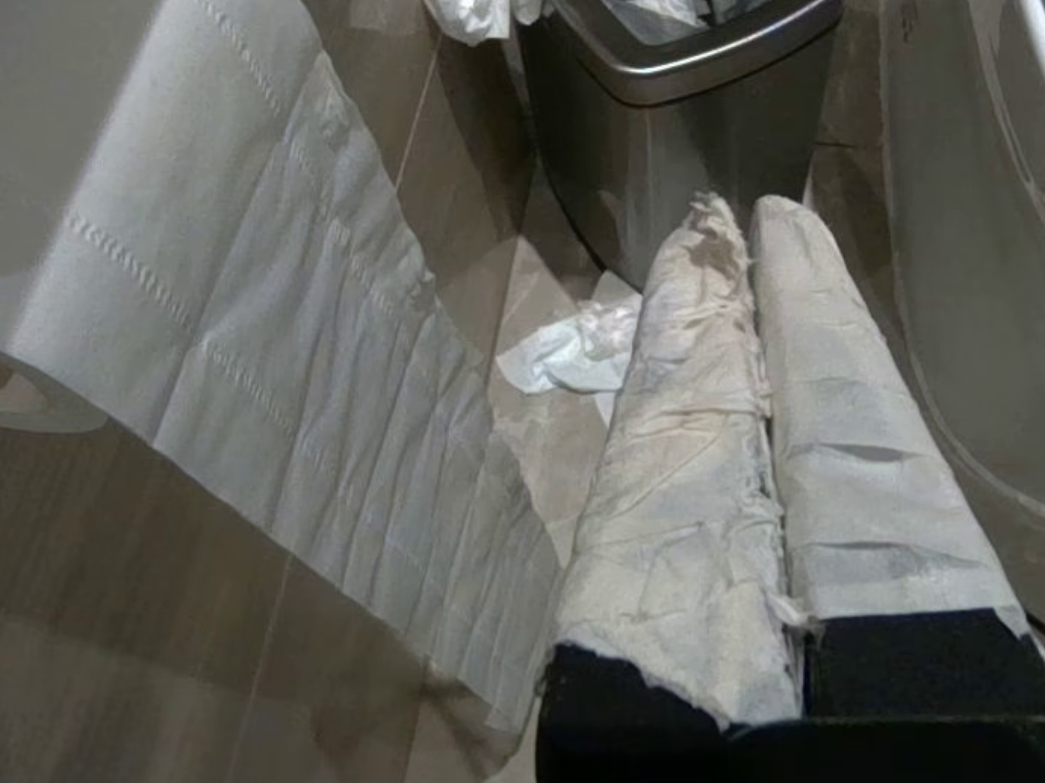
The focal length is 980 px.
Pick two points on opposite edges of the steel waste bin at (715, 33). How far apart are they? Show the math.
Physical size ≈ 21.8 cm
Edges: (524, 67), (843, 11)
Apparent size = √((843 − 524)² + (67 − 11)²) = 324 px
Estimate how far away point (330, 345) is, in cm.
24.6
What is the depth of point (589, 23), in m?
0.604
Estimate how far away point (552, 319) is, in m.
0.829
